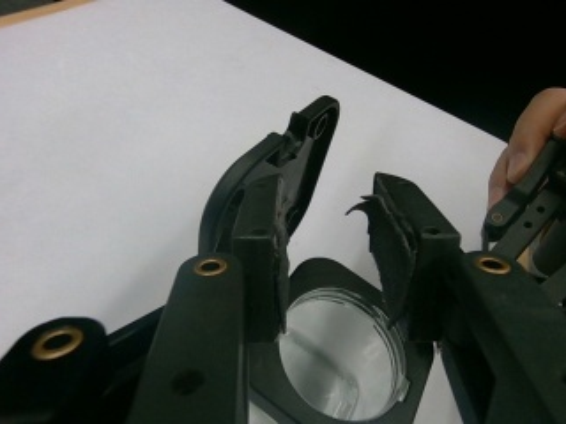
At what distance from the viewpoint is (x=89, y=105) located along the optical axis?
330mm

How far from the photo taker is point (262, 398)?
0.140 meters

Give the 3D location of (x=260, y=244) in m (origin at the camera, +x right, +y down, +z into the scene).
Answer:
(-0.004, 0.007, 0.080)

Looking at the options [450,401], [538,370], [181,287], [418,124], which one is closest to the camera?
[538,370]

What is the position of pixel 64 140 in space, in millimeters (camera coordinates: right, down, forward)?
(-164, -54, 297)

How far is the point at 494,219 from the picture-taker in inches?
7.02

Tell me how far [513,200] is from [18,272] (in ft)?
0.877

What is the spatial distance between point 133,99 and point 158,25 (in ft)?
0.490

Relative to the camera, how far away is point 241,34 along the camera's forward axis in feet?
1.604

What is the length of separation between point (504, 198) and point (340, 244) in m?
0.143

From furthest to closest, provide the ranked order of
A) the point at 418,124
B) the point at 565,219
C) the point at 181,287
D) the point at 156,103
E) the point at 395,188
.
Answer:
the point at 418,124, the point at 156,103, the point at 565,219, the point at 395,188, the point at 181,287

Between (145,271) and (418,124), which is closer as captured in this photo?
(145,271)

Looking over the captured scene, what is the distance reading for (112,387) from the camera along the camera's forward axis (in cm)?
6.3

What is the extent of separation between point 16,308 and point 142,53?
28.5 centimetres

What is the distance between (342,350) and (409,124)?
354 millimetres

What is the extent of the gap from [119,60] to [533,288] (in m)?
0.410

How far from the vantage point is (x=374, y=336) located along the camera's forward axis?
0.168m

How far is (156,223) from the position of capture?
0.272 m

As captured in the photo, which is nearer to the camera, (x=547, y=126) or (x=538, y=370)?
(x=538, y=370)

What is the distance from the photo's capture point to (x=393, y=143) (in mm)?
415

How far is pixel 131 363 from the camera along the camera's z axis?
68 millimetres

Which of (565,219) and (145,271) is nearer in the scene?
(565,219)

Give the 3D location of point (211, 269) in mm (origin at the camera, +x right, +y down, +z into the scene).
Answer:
(-14, 12, 78)
